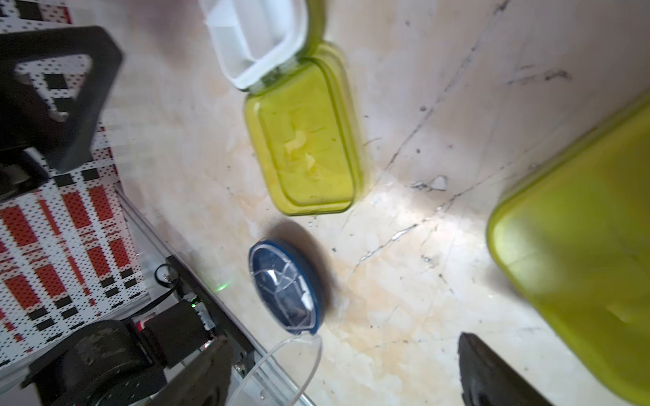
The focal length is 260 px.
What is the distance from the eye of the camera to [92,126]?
0.515 ft

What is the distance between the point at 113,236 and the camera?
54.9 centimetres

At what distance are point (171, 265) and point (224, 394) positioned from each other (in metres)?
0.340

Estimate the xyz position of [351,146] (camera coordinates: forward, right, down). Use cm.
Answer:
(12.7, 1.4, -2.5)

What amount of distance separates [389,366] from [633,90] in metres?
0.164

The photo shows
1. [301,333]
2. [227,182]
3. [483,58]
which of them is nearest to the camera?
[483,58]

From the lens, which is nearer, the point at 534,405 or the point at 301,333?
the point at 534,405

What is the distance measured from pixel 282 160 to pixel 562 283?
14.1cm

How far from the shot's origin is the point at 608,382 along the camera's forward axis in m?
0.072

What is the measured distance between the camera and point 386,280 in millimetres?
143

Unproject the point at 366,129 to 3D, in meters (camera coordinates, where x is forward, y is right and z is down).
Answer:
(0.123, 0.020, -0.032)

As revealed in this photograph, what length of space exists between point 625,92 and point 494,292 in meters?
0.075

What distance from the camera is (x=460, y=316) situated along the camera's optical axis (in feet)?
0.391

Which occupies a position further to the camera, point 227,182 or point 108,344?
point 108,344

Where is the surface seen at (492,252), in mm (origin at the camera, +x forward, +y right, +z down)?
(85, 57, 16)

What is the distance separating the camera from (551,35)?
0.073m

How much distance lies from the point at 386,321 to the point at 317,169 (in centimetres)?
9.3

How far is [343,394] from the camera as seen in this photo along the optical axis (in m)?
0.211

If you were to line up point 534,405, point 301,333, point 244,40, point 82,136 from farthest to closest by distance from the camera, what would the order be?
point 301,333 → point 82,136 → point 244,40 → point 534,405

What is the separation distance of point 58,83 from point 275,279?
45.7cm

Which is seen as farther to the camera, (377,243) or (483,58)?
(377,243)

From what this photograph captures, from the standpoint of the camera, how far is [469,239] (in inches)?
4.18

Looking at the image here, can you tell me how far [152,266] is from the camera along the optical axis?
0.516 metres
